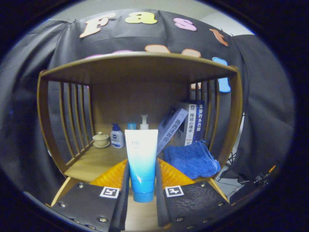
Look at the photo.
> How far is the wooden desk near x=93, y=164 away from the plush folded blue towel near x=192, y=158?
I get 37.1 centimetres.
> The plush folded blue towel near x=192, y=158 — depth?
About 31.8 centimetres.
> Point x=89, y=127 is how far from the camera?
47.9 centimetres.
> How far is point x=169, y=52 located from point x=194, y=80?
Around 27.6 centimetres.
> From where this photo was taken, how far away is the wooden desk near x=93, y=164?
31.7 centimetres, roughly.
